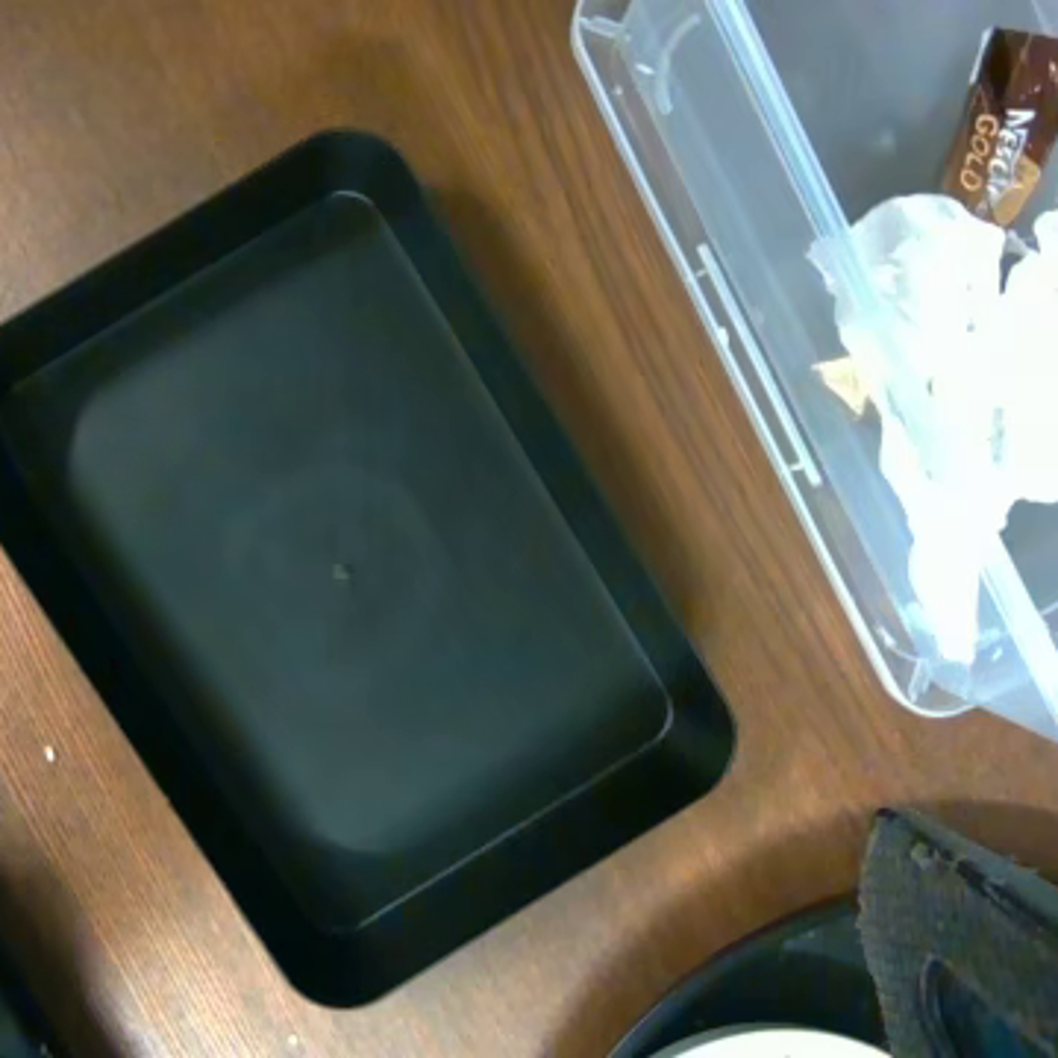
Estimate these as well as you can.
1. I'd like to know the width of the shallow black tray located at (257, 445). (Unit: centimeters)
I'd put it at 19.6cm.
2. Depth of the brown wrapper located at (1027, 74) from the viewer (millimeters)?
About 354mm.
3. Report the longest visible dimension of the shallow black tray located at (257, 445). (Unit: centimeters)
Looks like 28.4cm.
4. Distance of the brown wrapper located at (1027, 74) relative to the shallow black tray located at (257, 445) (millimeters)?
Best guess: 321mm.
